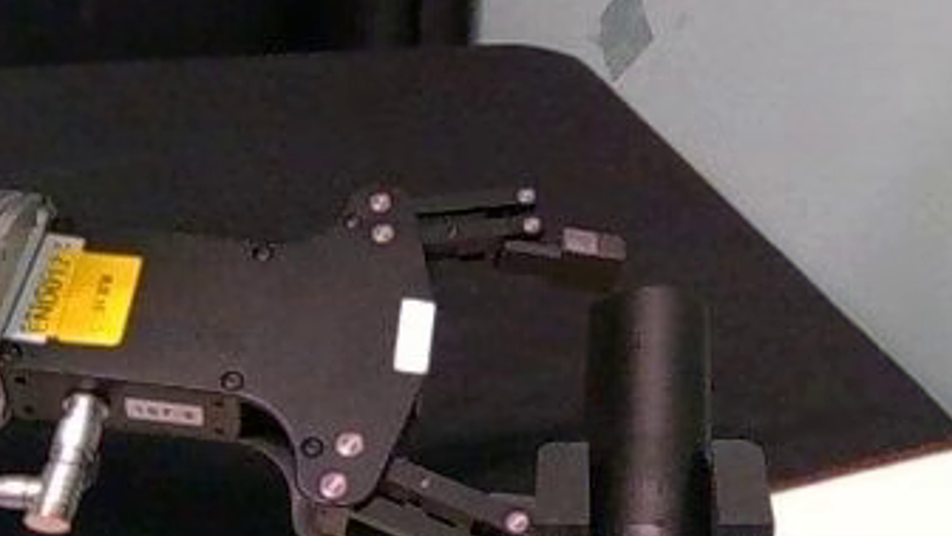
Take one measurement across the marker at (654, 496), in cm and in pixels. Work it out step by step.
Real span ≈ 1.7 cm
Edge pixels: (592, 495), (711, 497)
Span in pixels = √((711 − 592)² + (497 − 495)²) = 119 px
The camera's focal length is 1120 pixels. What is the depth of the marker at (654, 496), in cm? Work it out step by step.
Depth = focal length × real span / span in pixels = 1120 × 1.7 / 119 = 16.0 cm
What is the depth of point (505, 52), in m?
0.777
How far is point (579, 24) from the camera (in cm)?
79.4
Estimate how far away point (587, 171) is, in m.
0.635
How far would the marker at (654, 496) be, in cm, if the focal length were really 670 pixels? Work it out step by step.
Depth = focal length × real span / span in pixels = 670 × 1.7 / 119 = 9.6 cm
